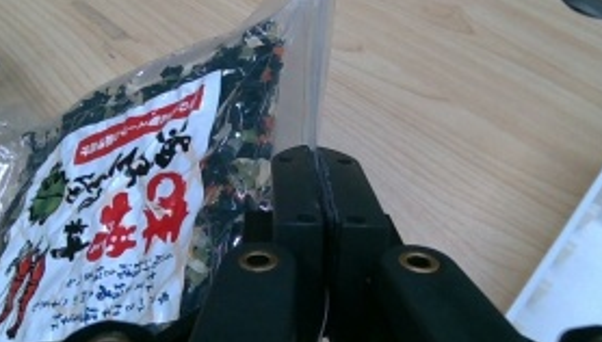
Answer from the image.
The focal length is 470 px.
If I'm looking through this camera, how far away is the spot at (501,204)?
A: 137 mm B: 255 mm
B: 255 mm
What's the distance between the spot at (334,245) and the spot at (501,204)?
A: 317 mm B: 507 mm C: 808 mm D: 199 mm
D: 199 mm
Which is further into the scene, the spot at (334,245) or the spot at (533,154)?
A: the spot at (533,154) B: the spot at (334,245)
A: the spot at (533,154)
Work out how far the spot at (68,5) is from the camera's viewpoint.
A: 719 mm B: 332 mm C: 489 mm
B: 332 mm
Depth reading at the spot at (568,7)?
A: 128 mm B: 206 mm C: 332 mm
C: 332 mm
For the log: distance between the spot at (522,135) and the spot at (68,5)?
A: 319 mm B: 76 mm C: 155 mm
A: 319 mm
From this vantage point, how far off is the spot at (527,182)?
A: 475 mm B: 262 mm
B: 262 mm
